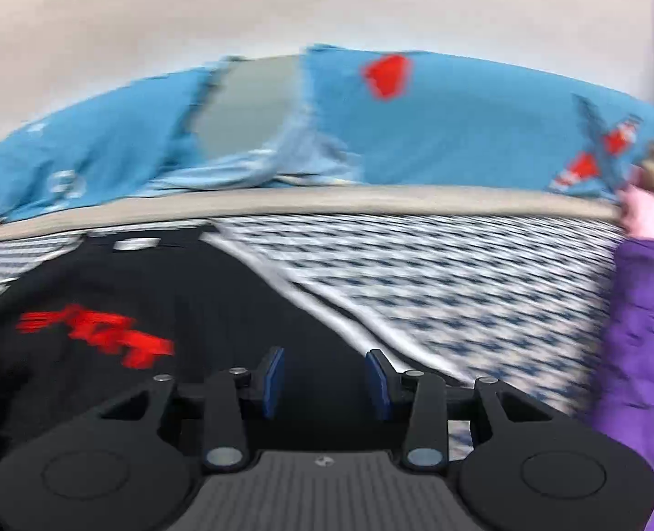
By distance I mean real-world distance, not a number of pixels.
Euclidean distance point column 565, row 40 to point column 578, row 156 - 190 mm
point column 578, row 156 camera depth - 343 mm
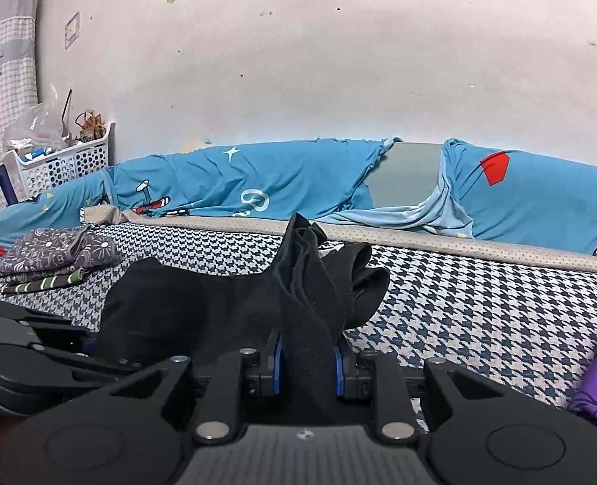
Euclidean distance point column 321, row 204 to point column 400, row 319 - 317 mm
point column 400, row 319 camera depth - 357 mm
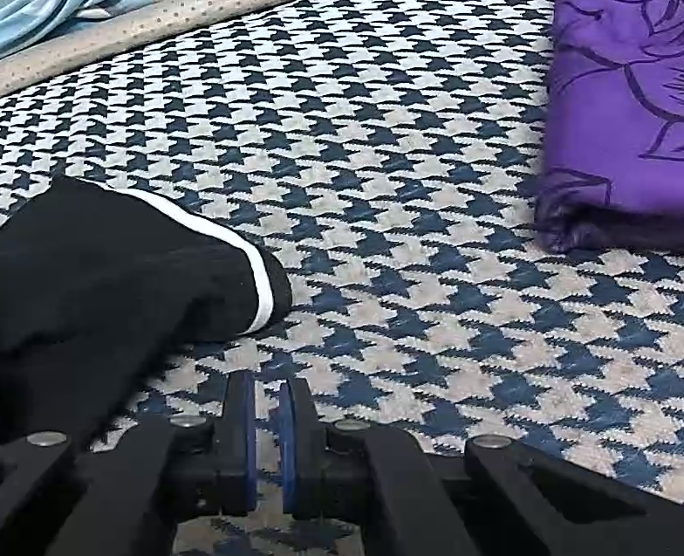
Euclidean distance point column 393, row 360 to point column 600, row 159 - 107 mm
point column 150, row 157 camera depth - 343 mm
